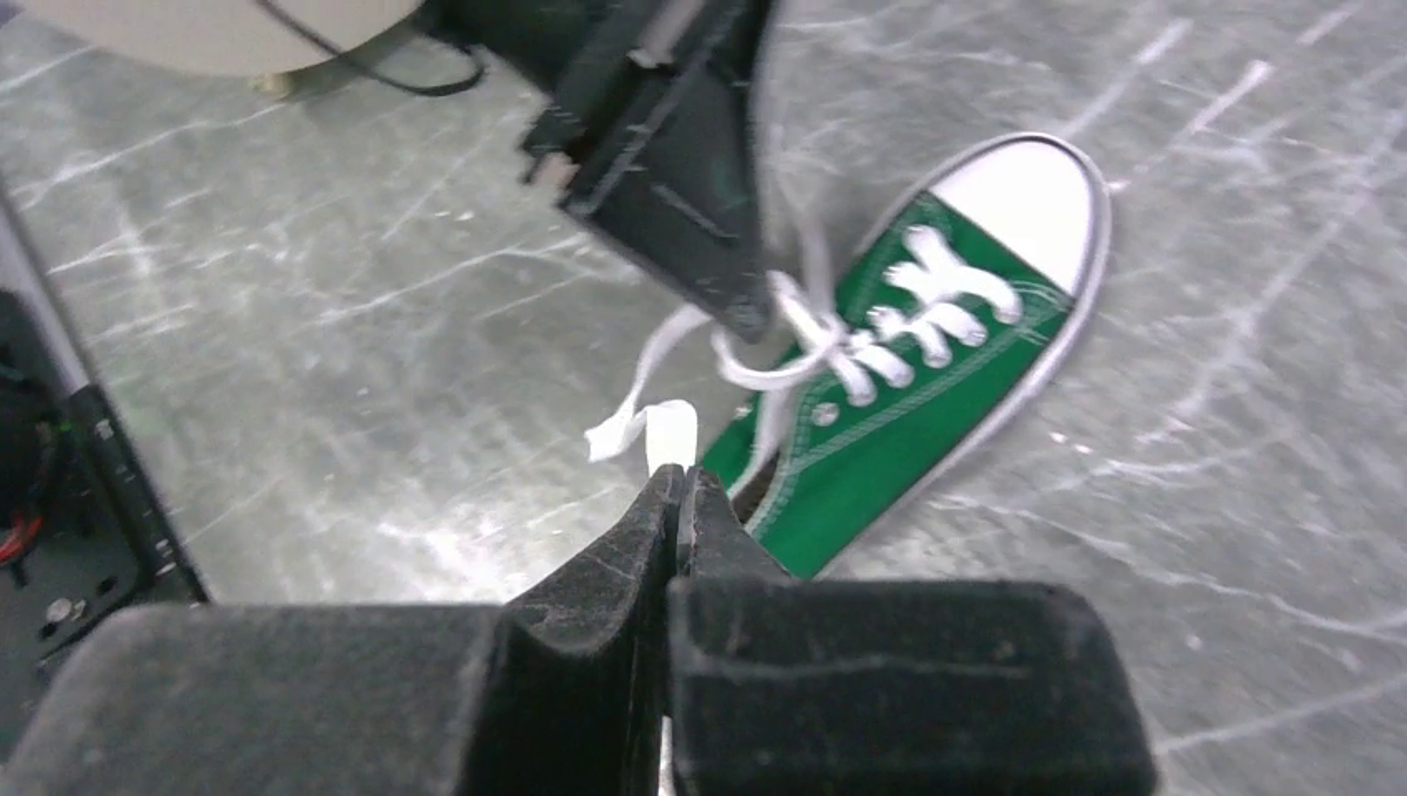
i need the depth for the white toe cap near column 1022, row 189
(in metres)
Its depth is about 0.282 metres.
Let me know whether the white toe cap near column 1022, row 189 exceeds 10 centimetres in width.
no
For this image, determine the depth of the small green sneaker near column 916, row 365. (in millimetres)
Approximately 270 millimetres.
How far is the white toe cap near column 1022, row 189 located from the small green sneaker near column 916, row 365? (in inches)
3.3 inches or so.
